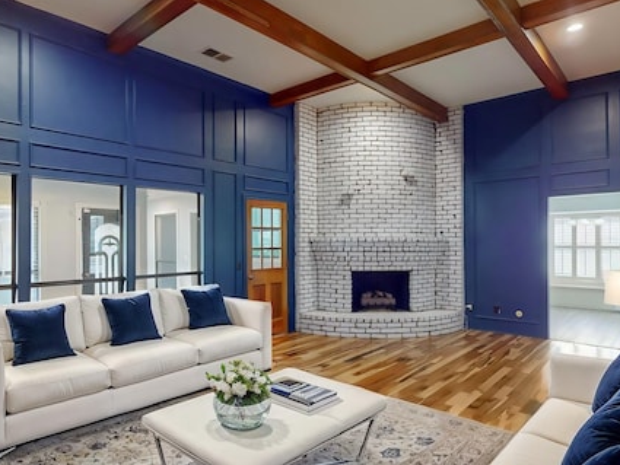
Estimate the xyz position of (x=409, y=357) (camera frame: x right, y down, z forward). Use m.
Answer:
(1.08, 1.38, 4.81)

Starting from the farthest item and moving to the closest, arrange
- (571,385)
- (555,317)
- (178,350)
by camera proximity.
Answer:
(555,317), (178,350), (571,385)

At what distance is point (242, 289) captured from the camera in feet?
18.2

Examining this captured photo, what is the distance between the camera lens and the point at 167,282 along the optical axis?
18.8ft

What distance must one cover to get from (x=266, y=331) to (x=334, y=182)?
2.90 metres

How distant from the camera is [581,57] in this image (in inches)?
190

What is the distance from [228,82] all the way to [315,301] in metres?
3.22

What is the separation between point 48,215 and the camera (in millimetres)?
5981

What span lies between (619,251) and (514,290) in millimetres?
3729

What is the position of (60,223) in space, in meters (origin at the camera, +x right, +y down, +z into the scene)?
(-3.47, -0.12, 6.10)

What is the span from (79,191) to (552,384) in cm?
596

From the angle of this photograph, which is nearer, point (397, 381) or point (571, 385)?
point (571, 385)

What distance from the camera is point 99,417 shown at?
2.97 meters

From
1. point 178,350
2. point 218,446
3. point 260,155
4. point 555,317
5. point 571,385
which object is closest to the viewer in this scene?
point 218,446

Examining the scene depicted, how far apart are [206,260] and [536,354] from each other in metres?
3.89

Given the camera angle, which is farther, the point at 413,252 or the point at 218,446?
the point at 413,252

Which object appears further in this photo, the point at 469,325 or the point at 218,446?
the point at 469,325

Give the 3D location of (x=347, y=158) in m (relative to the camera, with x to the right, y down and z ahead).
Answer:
(0.54, -1.07, 6.38)

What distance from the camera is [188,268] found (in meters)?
5.53

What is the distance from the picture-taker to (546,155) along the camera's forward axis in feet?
19.0

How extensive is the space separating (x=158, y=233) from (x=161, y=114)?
223 cm

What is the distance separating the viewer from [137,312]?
3.63 meters

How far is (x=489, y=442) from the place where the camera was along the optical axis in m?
2.82
